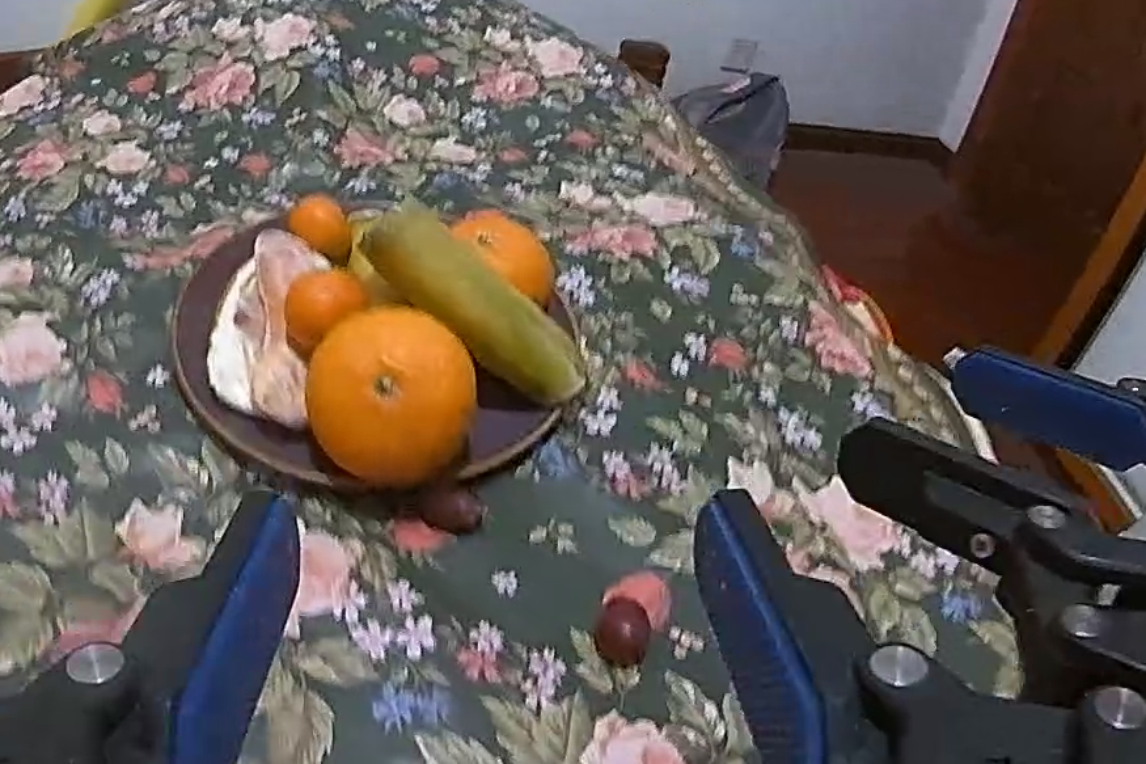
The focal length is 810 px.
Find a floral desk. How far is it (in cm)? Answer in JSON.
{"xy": [79, 189], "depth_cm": 51.9}
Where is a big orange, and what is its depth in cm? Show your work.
Location: (390, 393)
Opposite edges: (390, 305), (390, 490)
Apparent span = 490 - 305 = 185 px
True span ≈ 7.0 cm
Depth = focal length * true span / apparent span = 810 * 7.0 / 185 = 30.6 cm
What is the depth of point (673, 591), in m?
0.296
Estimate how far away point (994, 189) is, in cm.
202.3
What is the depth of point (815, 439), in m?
0.398
